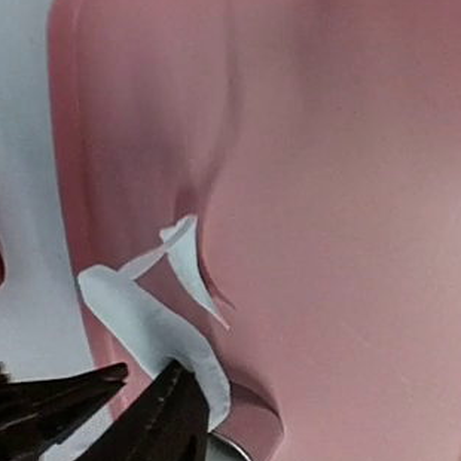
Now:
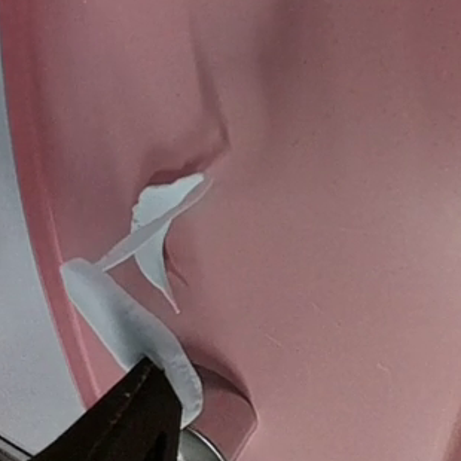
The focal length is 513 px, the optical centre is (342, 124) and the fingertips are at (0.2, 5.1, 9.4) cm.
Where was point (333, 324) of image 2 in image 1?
[358, 340]
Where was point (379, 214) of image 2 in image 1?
[400, 240]
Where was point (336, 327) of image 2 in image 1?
[361, 343]
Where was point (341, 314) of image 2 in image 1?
[365, 331]
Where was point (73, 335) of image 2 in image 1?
[106, 353]
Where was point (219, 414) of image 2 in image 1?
[249, 426]
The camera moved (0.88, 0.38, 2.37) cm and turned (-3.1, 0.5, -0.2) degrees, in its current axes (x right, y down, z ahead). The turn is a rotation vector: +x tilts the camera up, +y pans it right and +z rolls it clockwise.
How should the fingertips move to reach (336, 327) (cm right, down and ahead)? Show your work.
In image 1: (361, 343)
Lens distortion: too large to triangulate
Depth by eye: about 18.7 cm
Right of the camera: about -0.2 cm
Down from the camera: about 7.8 cm
Offset = (right, down, depth) - fingertips = (-0.2, 7.8, 18.7) - (0.2, 5.1, 9.4) = (-0.4, 2.7, 9.3) cm
Between the fingers? no
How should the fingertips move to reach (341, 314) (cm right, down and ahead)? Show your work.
In image 1: (365, 331)
Lens distortion: too large to triangulate
Depth by eye: about 18.4 cm
Right of the camera: about -0.1 cm
Down from the camera: about 7.1 cm
Offset = (right, down, depth) - fingertips = (-0.1, 7.1, 18.4) - (0.2, 5.1, 9.4) = (-0.3, 2.0, 9.0) cm
Between the fingers? no
